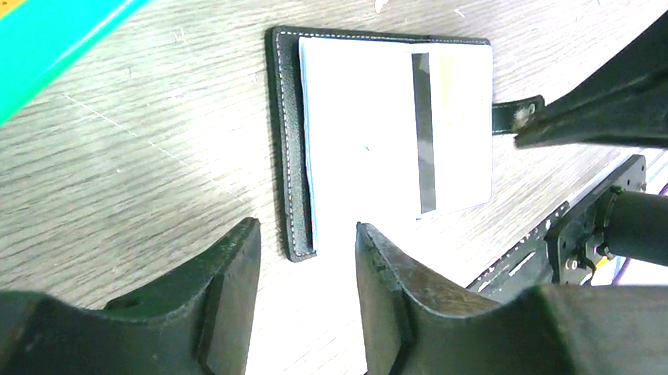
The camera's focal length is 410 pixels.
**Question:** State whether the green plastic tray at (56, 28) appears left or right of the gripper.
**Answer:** left

